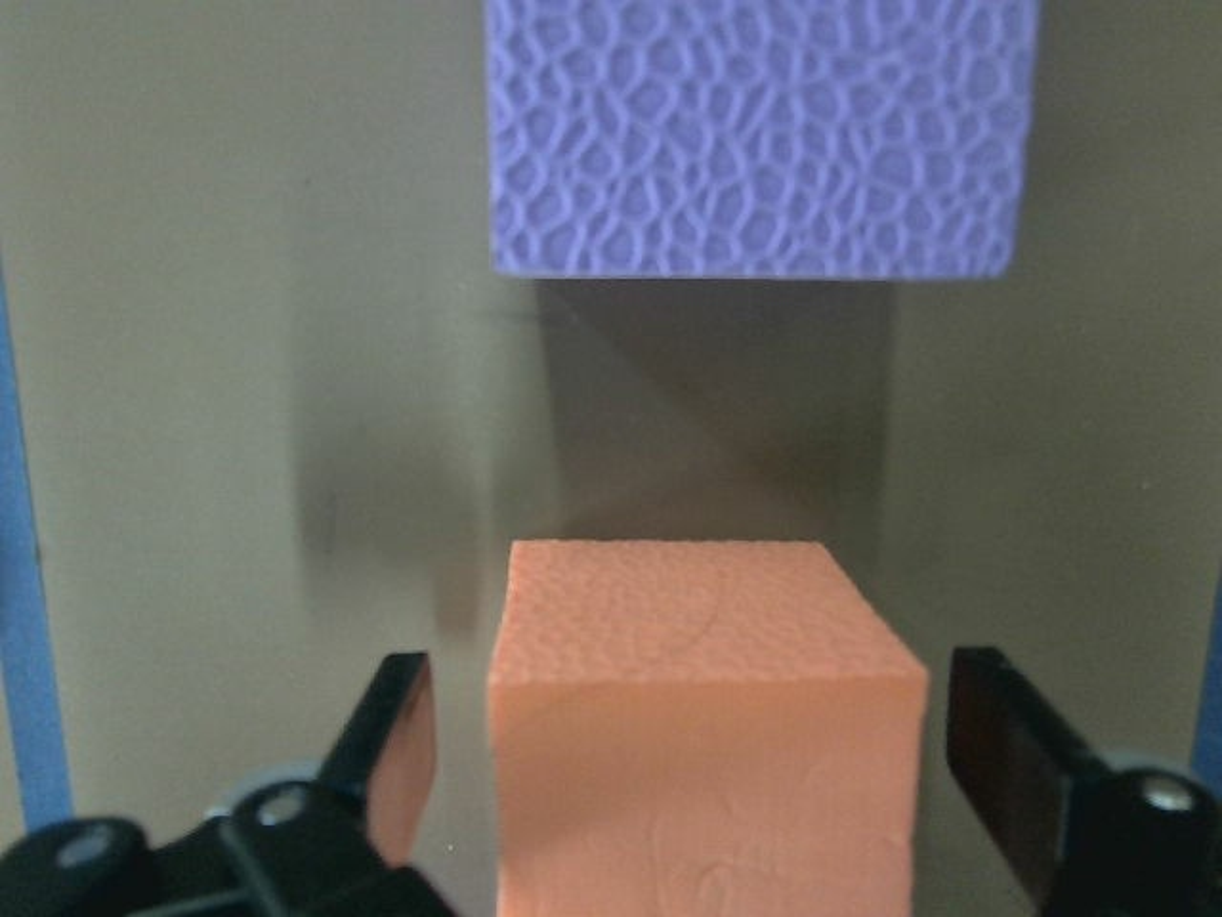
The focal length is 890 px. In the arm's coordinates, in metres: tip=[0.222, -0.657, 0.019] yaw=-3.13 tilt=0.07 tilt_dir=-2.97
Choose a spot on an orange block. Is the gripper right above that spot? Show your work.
Orange block: pixel (707, 707)
Spot straight below the gripper: (690, 672)
Offset right in the picture ≈ -0.002 m
Offset up in the picture ≈ 0.014 m (measured parallel to the ground, though from here the point appears below the landing spot)
Picture right, in the arm's axes = (cos(yaw), sin(yaw)) = (cos(-3.13), sin(-3.13)) = (-1.000, -0.012)
Picture up, in the arm's axes = (-sin(yaw), cos(yaw)) = (0.012, -1.000)
Move = offset right * picture right + offset up * picture up = -0.002 * (-1.000, -0.012) + 0.014 * (0.012, -1.000) = (0.002, -0.014) m
Goal = tip + move = (0.222, -0.657) + (0.002, -0.014) = (0.224, -0.671) m
Length of the move = sqrt(0.002^2 + (-0.014)^2) = 0.014 m
Lined up (within 0.02 m)? 0.014 < 0.02, so yes
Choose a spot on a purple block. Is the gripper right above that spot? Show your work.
Purple block: pixel (680, 138)
Spot straight below the gripper: (690, 672)
Offset right in the picture ≈ -0.006 m
Offset up in the picture ≈ 0.083 m
Picture right, in the arm's axes = (cos(yaw), sin(yaw)) = (cos(-3.13), sin(-3.13)) = (-1.000, -0.012)
Picture up, in the arm's axes = (-sin(yaw), cos(yaw)) = (0.012, -1.000)
Move = offset right * picture right + offset up * picture up = -0.006 * (-1.000, -0.012) + 0.083 * (0.012, -1.000) = (0.007, -0.083) m
Goal = tip + move = (0.222, -0.657) + (0.007, -0.083) = (0.229, -0.740) m
Length of the move = sqrt(0.007^2 + (-0.083)^2) = 0.083 m
Lined up (within 0.02 m)? 0.083 >= 0.02, so no
